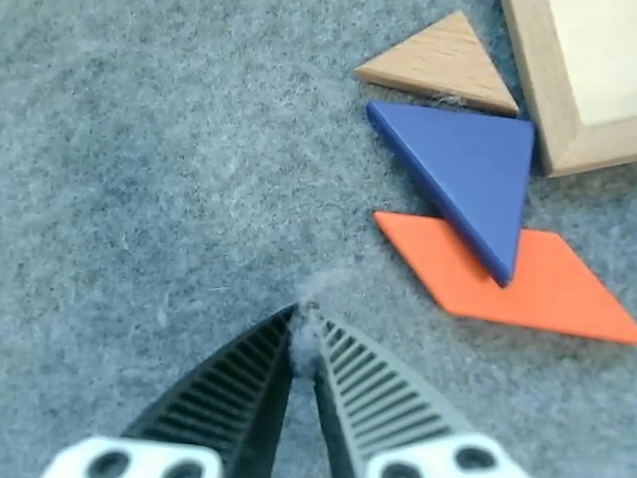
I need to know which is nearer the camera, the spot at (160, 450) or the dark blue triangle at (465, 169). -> spot at (160, 450)
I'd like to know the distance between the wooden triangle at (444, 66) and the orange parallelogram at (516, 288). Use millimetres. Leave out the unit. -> 64
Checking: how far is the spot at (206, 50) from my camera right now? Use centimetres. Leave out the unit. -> 16.2
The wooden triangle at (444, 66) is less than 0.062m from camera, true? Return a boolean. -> false
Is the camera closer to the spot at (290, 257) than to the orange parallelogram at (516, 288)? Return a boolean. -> false
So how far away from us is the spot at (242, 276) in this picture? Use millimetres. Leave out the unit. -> 148
